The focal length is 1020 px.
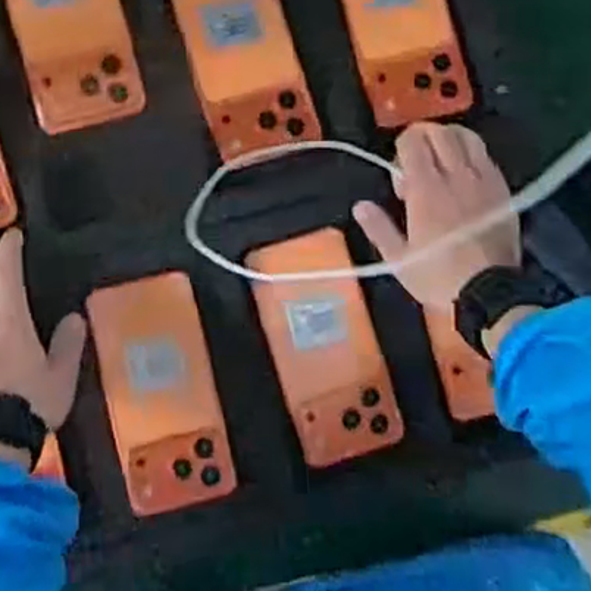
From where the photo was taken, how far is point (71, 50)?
0.710 m

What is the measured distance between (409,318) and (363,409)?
2.93 inches

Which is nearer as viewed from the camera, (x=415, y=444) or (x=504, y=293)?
(x=504, y=293)

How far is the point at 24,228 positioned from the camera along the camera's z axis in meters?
0.718

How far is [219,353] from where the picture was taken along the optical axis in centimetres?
74.0

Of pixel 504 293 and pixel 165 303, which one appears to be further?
pixel 165 303

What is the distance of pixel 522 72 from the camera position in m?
0.740

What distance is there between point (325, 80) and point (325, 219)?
103 millimetres

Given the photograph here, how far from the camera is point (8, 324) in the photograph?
0.637 metres

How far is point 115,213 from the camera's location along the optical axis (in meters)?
0.741

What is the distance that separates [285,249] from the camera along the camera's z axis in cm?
74.9

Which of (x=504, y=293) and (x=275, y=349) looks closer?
(x=504, y=293)

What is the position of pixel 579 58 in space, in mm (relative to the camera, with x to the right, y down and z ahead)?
(198, -166, 714)

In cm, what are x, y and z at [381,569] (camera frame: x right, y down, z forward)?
(5.8, 18.6, 71.0)

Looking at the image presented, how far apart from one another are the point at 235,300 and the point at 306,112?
0.147 metres

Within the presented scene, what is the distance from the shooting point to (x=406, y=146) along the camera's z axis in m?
0.707

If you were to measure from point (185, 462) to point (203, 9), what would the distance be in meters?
0.329

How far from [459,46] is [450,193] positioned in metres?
0.150

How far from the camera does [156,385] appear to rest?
0.730 metres

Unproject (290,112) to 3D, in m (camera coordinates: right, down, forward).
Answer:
(-0.004, -0.134, 0.744)

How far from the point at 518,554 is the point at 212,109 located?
0.379 meters
